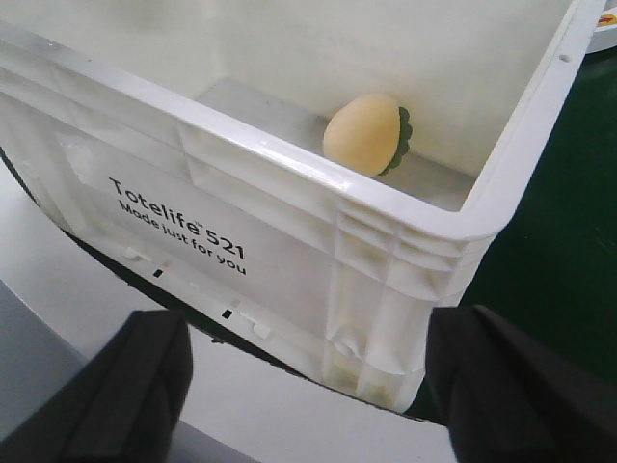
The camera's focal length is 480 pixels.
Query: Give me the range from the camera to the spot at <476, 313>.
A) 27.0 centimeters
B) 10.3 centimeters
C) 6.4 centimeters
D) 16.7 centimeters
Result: B) 10.3 centimeters
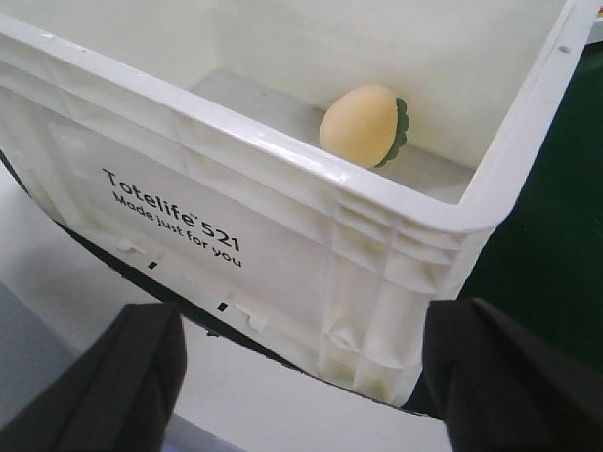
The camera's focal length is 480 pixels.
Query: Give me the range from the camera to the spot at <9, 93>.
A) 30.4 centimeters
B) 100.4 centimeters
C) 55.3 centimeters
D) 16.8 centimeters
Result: A) 30.4 centimeters
